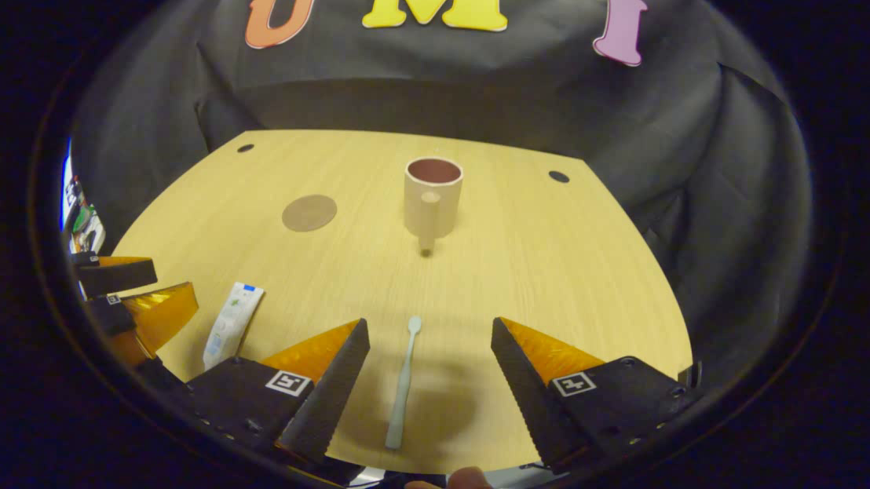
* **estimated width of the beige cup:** 6.7 cm
